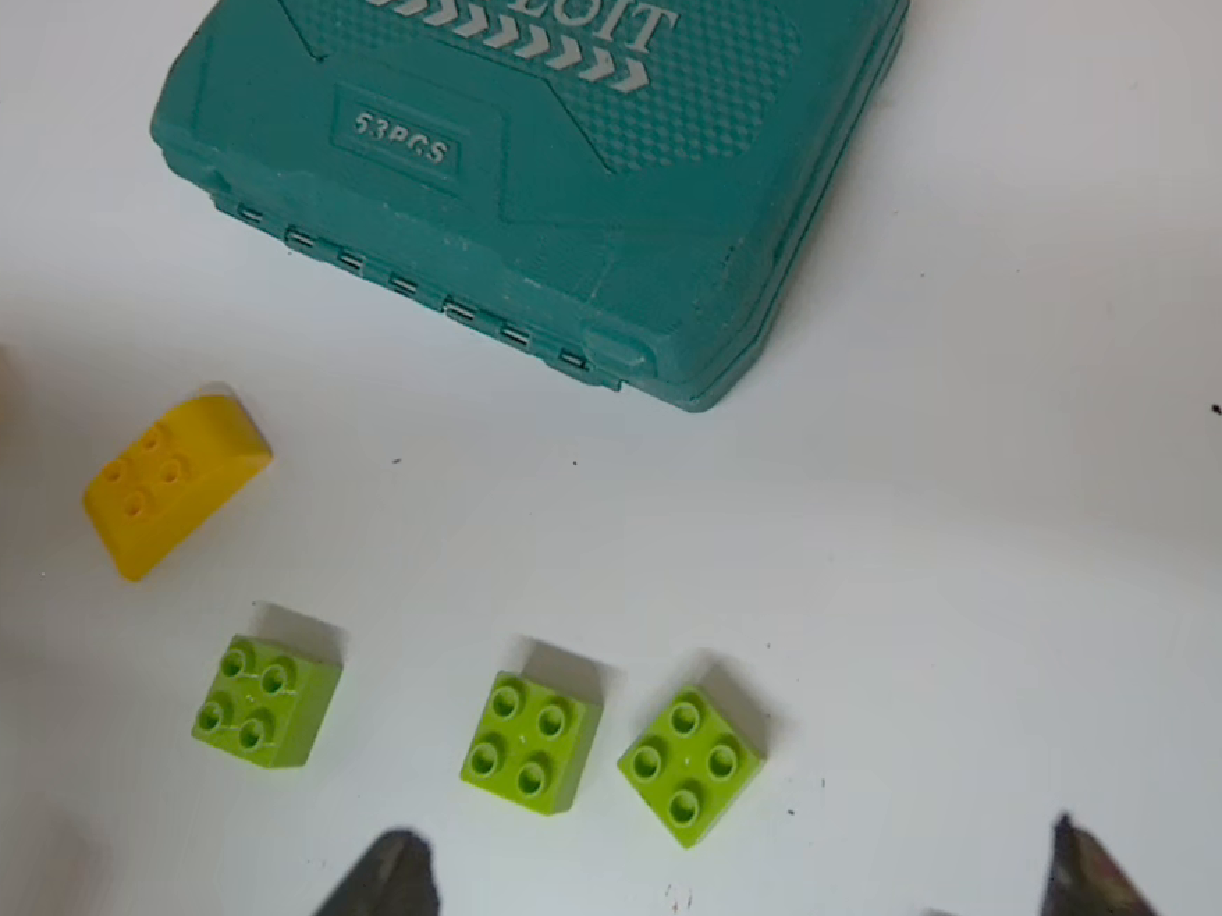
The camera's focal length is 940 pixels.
Operator: If you pan a magnifier downward starting at the photo's top edge, which of the yellow brick at (189, 464) or the small green brick at (273, 689) does it pass over first?
Robot: The yellow brick
Operator: With y pointing up, when moving the mouse from the small green brick at (273, 689) to the yellow brick at (189, 464), is the vertical offset positive or negative?
Robot: Positive
